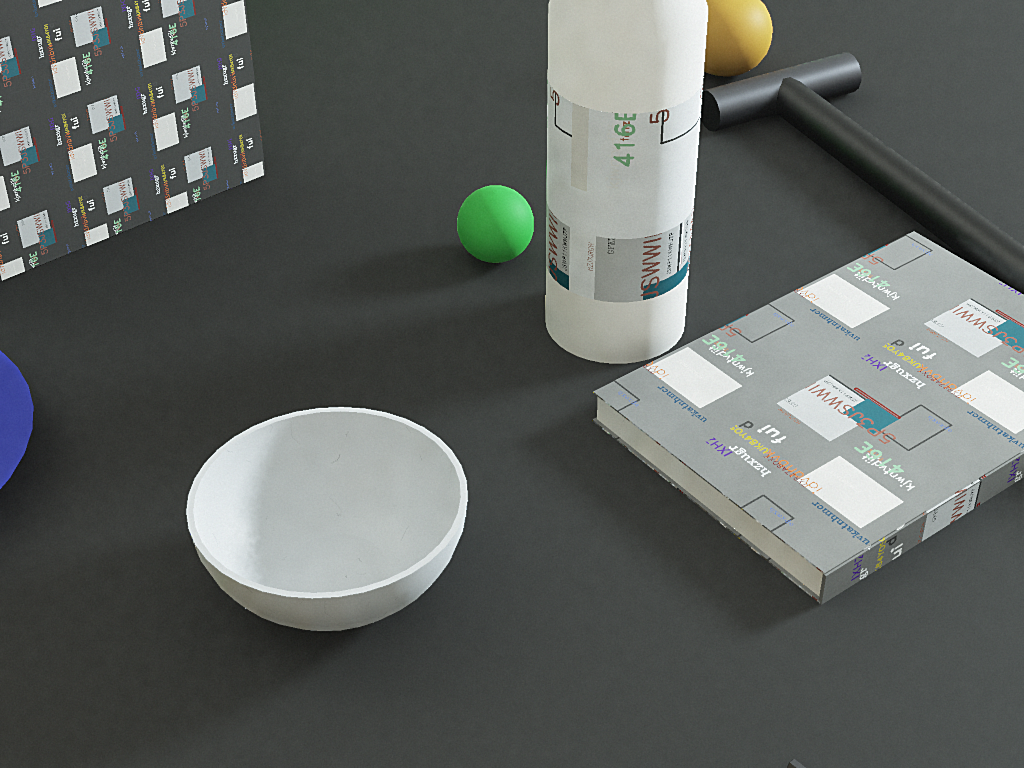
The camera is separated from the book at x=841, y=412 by 81.0 cm.
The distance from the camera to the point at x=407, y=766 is 66.7 cm.
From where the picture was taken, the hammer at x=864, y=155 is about 99.5 cm away.
